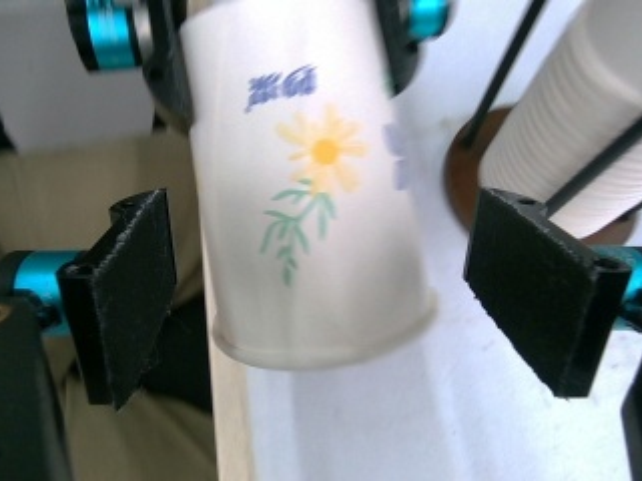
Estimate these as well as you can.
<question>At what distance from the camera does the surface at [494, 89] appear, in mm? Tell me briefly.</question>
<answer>226 mm or so.</answer>
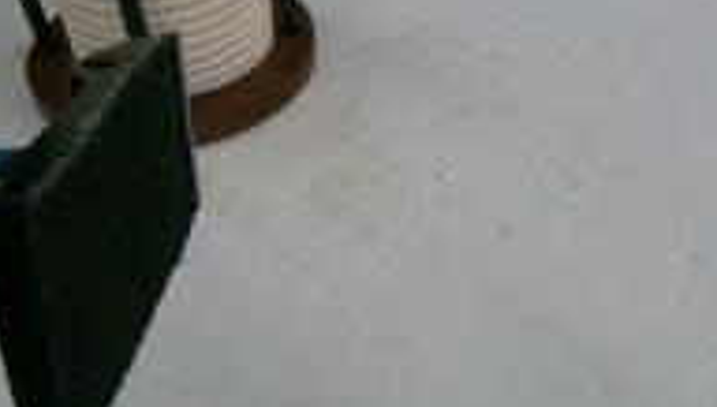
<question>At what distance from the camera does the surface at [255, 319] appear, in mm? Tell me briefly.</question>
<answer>229 mm or so.</answer>
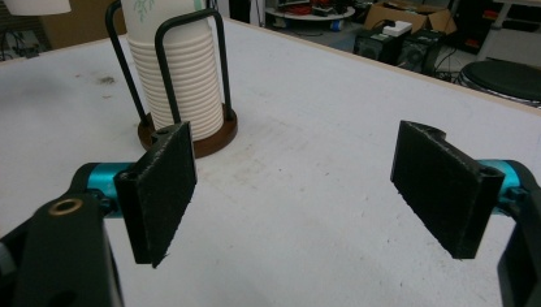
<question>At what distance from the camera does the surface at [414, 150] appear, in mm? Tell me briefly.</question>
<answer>96 mm or so.</answer>
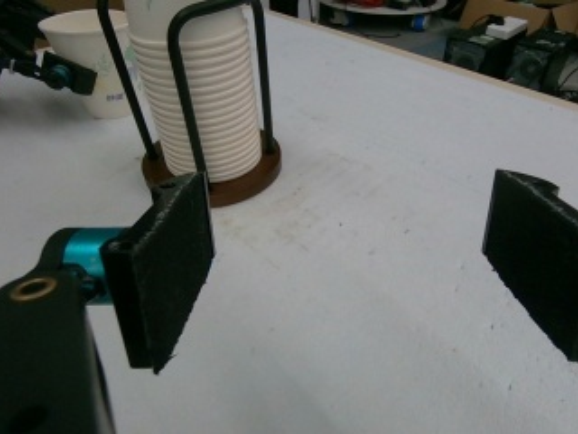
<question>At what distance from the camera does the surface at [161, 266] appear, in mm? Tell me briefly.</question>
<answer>80 mm or so.</answer>
